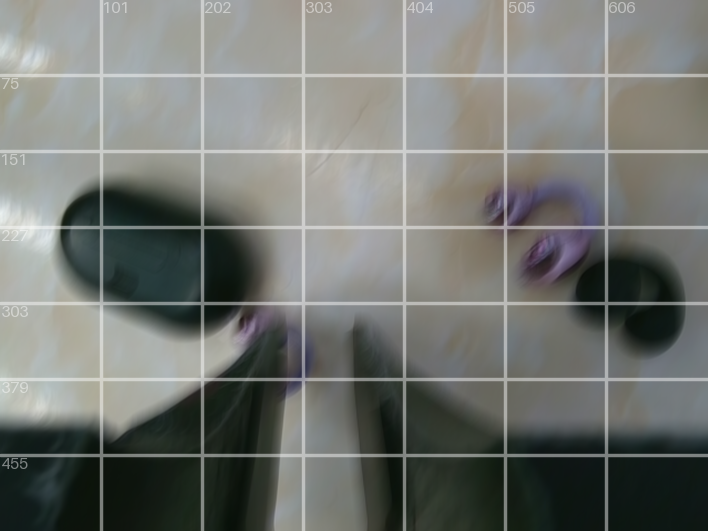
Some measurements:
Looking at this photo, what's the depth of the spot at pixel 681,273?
13.0 centimeters
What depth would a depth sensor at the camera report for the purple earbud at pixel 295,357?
15.7 centimeters
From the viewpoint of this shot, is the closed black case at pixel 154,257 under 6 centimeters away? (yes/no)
no
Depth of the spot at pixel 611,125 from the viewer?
13.0 centimeters
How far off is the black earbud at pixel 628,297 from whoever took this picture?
12.5 centimeters
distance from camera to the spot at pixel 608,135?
13.0 centimeters
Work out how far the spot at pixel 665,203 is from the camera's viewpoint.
12.9 centimeters
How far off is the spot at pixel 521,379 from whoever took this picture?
14.2 centimeters
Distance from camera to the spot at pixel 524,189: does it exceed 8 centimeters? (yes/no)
yes
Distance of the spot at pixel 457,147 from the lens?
13.9 centimeters
